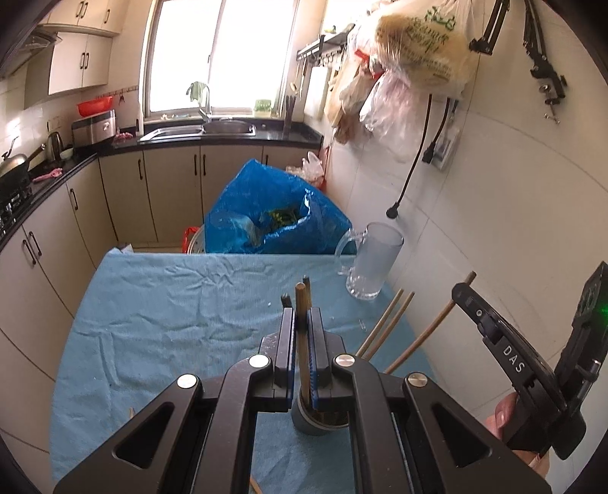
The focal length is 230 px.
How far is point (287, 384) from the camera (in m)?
0.07
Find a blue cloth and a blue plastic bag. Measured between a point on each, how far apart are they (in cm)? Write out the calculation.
Blue cloth: at (157, 318), depth ≈ 35.7 cm
Blue plastic bag: at (237, 225), depth ≈ 71.1 cm
Difference across the image ≈ 21.7 cm
Depth difference = 71.1 - 35.7 = 35.4 cm
Total distance = sqrt(difference across the image^2 + depth difference^2) = sqrt(21.7^2 + 35.4^2) = 41.5 cm
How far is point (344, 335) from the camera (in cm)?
40.9
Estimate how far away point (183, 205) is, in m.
1.34
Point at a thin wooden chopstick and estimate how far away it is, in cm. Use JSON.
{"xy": [469, 278], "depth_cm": 17.1}
